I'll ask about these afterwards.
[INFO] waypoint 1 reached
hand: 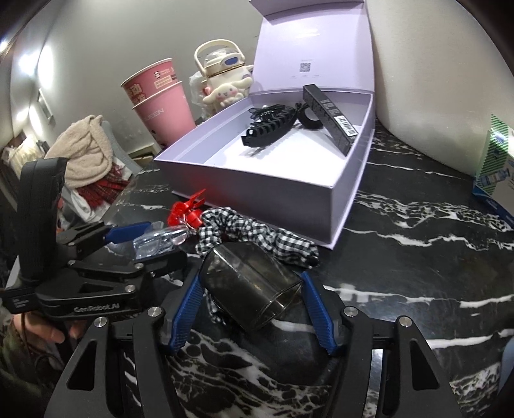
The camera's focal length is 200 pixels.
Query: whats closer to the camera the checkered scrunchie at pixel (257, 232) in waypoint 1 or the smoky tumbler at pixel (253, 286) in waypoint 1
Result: The smoky tumbler.
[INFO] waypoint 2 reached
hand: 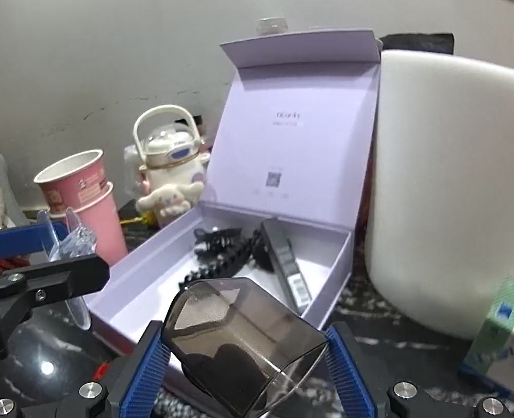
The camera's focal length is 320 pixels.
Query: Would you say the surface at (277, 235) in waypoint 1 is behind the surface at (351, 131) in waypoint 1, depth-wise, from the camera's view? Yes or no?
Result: No.
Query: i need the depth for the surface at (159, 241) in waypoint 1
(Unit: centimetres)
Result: 17.4 cm.
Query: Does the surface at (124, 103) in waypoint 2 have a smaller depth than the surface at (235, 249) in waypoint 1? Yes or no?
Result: No.
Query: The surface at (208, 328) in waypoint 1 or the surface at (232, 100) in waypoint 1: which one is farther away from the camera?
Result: The surface at (232, 100) in waypoint 1.
